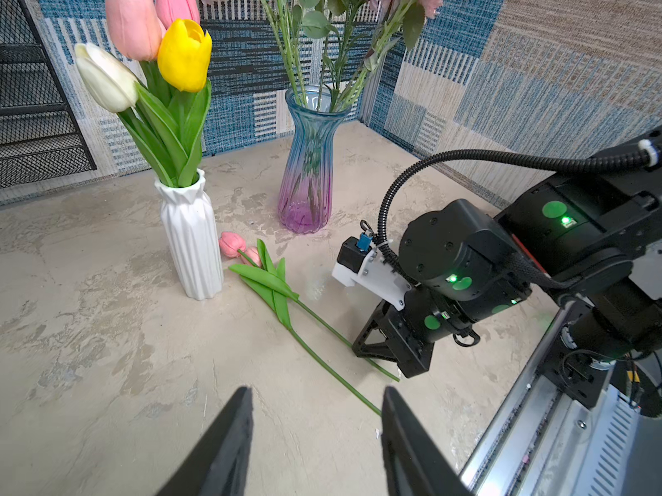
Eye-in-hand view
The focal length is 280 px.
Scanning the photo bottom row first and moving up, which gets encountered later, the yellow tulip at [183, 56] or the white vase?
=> the yellow tulip
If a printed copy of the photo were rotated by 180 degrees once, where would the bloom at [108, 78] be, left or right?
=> right
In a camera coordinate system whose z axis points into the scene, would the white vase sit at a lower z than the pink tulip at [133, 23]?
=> no
